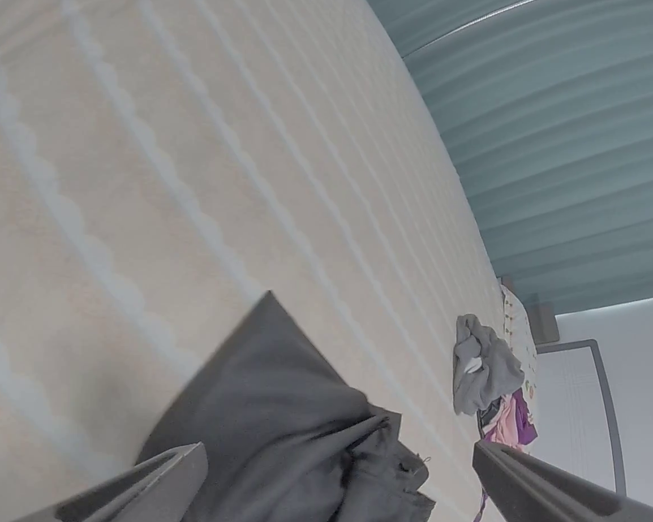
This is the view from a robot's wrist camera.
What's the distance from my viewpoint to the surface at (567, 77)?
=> ~98.3 cm
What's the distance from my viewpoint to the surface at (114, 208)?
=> ~16.1 cm
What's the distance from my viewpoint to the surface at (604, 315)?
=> ~129.6 cm
